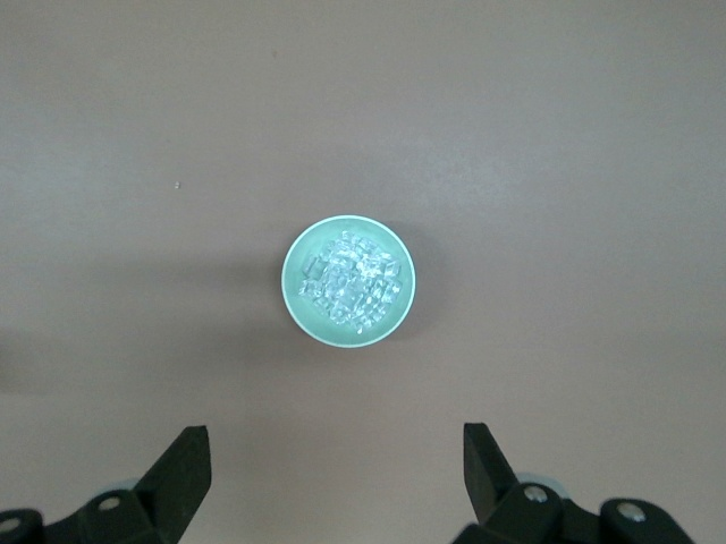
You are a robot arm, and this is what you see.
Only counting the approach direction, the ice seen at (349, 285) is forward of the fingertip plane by 31.0 cm.
